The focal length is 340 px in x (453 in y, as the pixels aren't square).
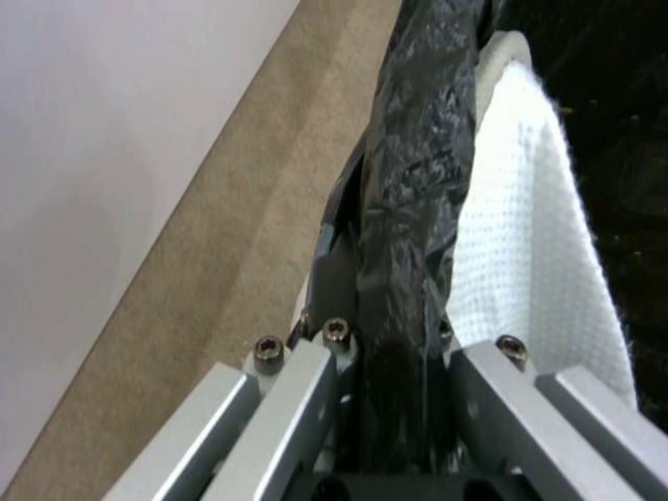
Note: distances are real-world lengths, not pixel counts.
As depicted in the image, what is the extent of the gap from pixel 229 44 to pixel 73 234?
0.37 metres

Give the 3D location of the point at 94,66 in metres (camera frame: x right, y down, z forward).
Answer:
(-0.236, -0.135, 0.333)

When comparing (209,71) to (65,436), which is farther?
(209,71)

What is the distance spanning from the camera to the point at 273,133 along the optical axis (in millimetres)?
732

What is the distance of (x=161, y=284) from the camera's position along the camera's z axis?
1.764 feet

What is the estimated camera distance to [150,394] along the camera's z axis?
1.550ft

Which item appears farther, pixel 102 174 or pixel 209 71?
pixel 209 71

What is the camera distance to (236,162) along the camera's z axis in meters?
0.67

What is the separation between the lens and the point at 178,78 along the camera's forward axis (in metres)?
0.48

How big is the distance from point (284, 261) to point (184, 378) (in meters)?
0.21

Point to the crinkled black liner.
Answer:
(410, 174)

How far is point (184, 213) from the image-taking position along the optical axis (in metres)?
0.60

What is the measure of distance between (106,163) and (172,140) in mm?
134

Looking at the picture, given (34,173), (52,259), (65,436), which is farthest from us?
(65,436)

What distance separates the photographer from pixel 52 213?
13.26 inches

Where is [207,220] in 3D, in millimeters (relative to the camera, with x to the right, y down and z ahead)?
(-224, -38, 605)

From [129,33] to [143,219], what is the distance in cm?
20.6

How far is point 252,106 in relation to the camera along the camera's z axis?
746 millimetres
